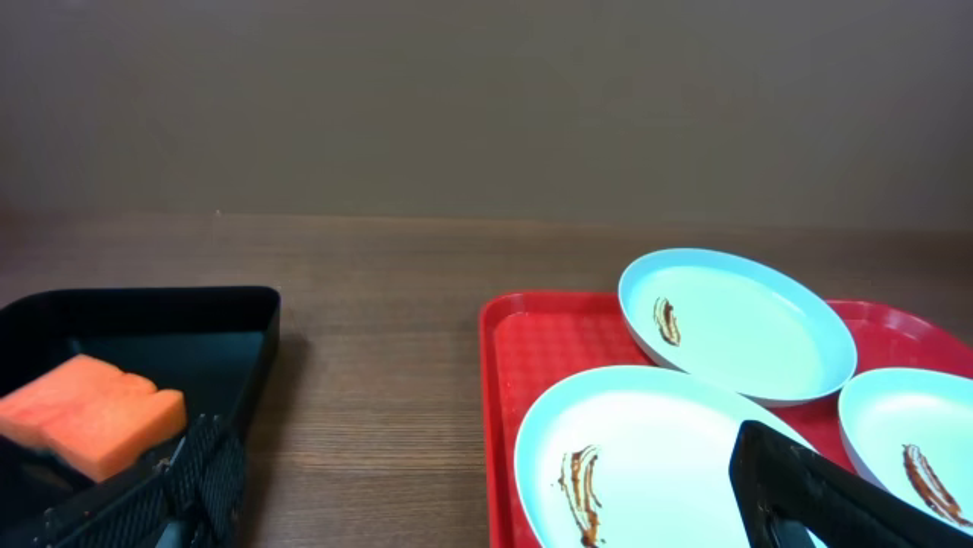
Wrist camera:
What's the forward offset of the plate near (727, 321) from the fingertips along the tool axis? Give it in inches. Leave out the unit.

11.3

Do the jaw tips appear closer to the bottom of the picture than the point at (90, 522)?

no

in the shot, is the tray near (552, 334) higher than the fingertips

yes

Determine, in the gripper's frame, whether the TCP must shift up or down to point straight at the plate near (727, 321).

down

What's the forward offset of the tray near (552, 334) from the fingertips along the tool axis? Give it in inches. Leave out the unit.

10.5

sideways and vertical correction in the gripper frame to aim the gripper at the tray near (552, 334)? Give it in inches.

right 2.1 and down 5.7

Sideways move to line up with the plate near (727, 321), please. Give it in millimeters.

right 203

